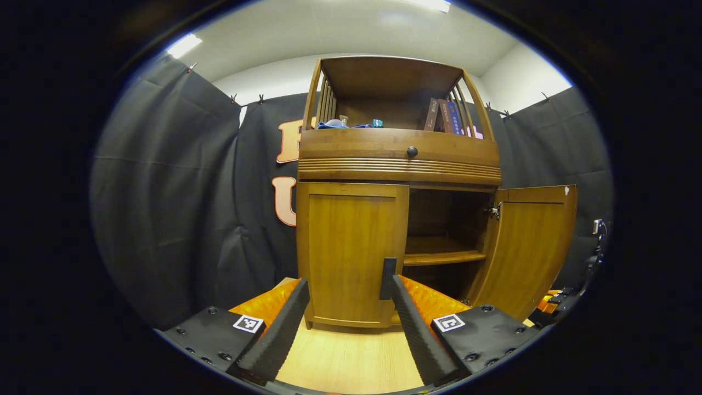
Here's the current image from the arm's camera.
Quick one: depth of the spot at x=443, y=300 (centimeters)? Approx. 9.1 centimeters.
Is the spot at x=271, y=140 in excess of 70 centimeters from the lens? Yes.
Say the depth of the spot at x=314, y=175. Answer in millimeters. Approx. 428 millimeters.
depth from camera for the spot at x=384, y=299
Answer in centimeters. Approx. 39.1 centimeters.
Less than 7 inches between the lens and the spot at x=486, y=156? No.
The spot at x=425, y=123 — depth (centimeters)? Approx. 58.5 centimeters.
